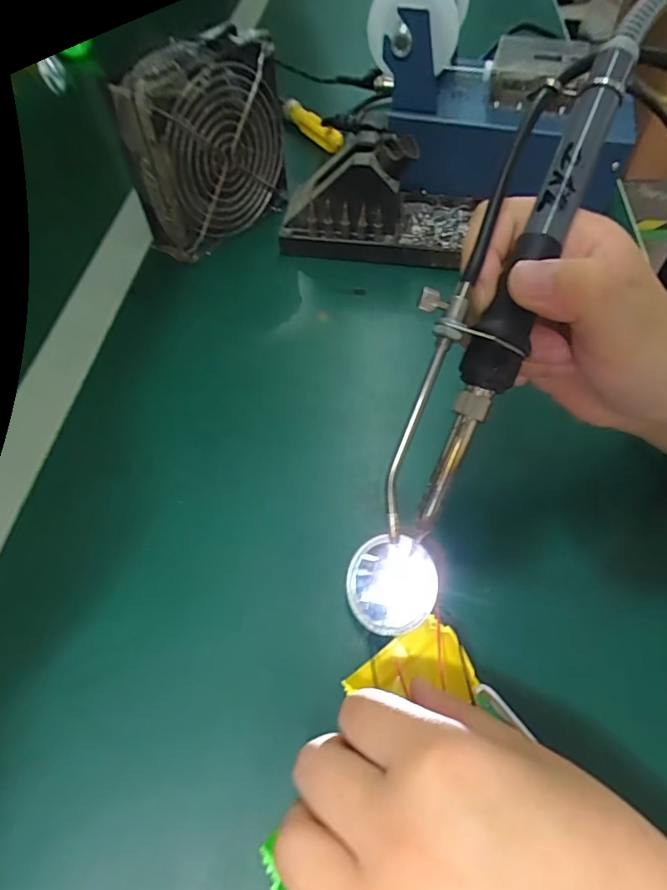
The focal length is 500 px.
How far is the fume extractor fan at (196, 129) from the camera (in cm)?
38.5
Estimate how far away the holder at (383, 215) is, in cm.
39.2
